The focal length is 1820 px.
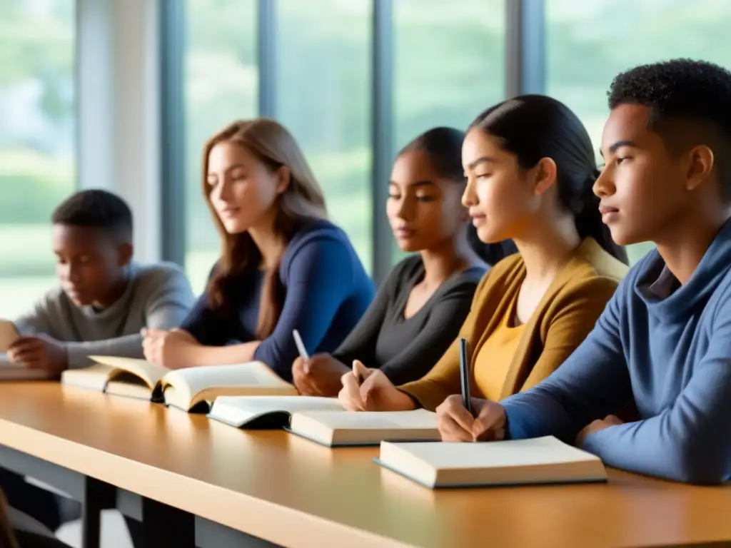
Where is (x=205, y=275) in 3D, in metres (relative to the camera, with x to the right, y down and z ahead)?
(-0.73, 0.00, 8.32)

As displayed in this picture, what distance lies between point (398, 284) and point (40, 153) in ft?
15.8

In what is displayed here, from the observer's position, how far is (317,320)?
438 cm

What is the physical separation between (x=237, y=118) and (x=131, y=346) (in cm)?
342

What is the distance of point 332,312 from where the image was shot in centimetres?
444

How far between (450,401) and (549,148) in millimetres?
760

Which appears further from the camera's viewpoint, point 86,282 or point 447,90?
point 447,90

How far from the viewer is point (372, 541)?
1.89m

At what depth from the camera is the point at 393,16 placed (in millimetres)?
6610

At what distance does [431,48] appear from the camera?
632 cm

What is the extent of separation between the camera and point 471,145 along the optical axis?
329cm

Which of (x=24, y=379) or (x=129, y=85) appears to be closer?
(x=24, y=379)

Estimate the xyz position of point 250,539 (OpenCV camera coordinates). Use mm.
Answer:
(-152, 349, 2393)

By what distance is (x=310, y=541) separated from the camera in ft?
6.71

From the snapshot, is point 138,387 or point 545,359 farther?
point 138,387

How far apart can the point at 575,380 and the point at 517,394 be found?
9 cm

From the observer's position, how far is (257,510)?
2.20 m

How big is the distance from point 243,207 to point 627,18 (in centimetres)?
131

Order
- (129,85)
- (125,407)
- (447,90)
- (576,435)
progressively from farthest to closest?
(129,85)
(447,90)
(125,407)
(576,435)

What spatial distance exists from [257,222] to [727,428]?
2.53 meters

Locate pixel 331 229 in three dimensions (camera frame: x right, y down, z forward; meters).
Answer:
(-0.09, -0.11, 4.58)

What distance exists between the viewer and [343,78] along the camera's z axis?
7027 millimetres

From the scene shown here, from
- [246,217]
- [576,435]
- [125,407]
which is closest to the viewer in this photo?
[576,435]
